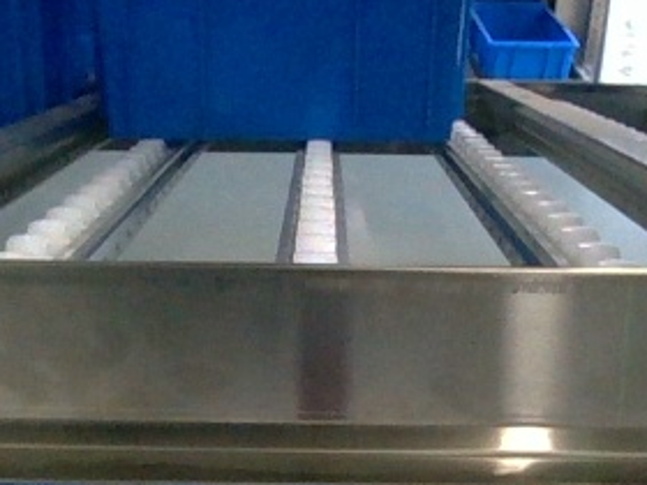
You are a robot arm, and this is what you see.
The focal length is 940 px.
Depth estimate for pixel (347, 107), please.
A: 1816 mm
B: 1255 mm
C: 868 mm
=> C
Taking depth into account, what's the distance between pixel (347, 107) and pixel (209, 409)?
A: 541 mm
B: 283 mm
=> A
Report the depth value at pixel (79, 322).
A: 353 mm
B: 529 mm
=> A
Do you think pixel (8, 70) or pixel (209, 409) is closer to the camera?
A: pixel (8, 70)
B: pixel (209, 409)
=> B
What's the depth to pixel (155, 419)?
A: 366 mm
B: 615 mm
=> A
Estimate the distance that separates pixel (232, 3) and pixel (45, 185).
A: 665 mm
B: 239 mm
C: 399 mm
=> B
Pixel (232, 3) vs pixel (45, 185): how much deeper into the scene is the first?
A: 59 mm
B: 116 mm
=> B
